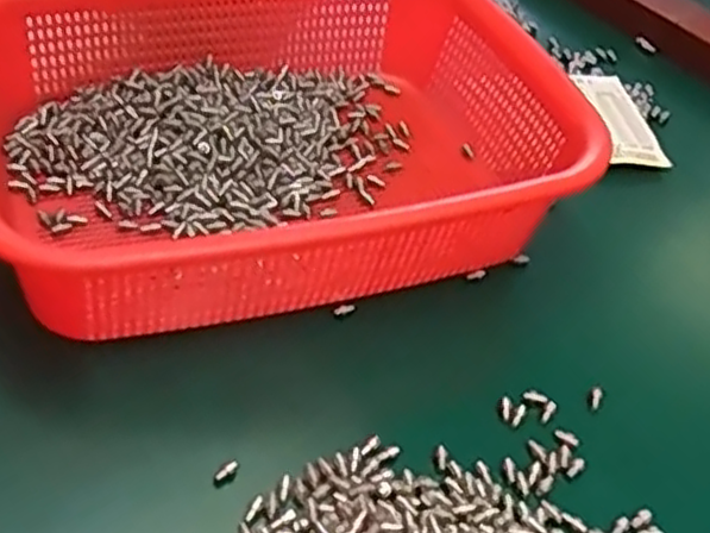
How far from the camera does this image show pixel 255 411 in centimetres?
43.6

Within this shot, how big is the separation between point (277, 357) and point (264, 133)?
121 millimetres

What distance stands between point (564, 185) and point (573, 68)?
0.223 metres

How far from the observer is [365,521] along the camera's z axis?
0.313m

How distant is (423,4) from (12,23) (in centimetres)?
23.0

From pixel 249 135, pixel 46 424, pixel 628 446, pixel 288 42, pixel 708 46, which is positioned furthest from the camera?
pixel 708 46

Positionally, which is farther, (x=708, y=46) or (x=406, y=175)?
(x=708, y=46)

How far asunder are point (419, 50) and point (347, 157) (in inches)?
3.79

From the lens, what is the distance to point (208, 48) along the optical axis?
47.2 centimetres

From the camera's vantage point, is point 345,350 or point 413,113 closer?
point 345,350

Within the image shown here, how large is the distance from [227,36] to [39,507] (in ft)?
0.889

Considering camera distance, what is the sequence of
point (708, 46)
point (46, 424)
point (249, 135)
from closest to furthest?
point (46, 424) < point (249, 135) < point (708, 46)

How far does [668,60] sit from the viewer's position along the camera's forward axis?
594mm

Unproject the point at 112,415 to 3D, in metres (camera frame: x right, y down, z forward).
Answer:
(-0.122, 0.075, 0.419)

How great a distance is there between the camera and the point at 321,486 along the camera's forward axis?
0.325 meters

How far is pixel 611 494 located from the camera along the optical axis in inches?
13.62

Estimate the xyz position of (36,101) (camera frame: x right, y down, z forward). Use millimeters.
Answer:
(-172, -89, 439)

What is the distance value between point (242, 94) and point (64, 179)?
0.362 ft

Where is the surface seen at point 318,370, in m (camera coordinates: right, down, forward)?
(-0.019, 0.053, 0.437)

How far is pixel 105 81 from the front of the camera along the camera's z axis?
1.485ft

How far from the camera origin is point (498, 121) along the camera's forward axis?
1.599 ft

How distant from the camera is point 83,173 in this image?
1.356 feet
